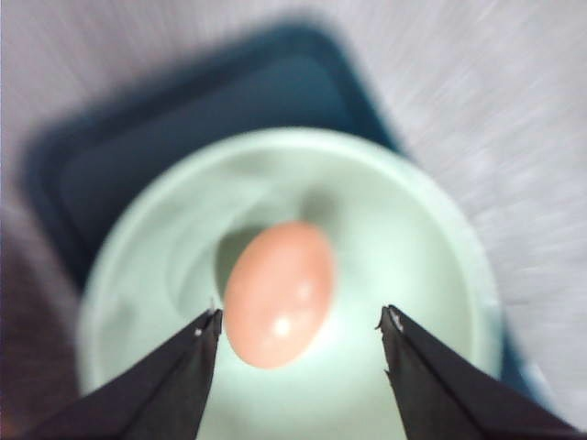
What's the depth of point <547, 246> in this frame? Approximately 22.6 cm.
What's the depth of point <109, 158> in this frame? Approximately 19.3 cm.
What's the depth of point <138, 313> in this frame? Approximately 15.0 cm.
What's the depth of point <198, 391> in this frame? Approximately 10.6 cm.
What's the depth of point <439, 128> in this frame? Approximately 22.5 cm.
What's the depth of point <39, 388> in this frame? Approximately 17.8 cm.
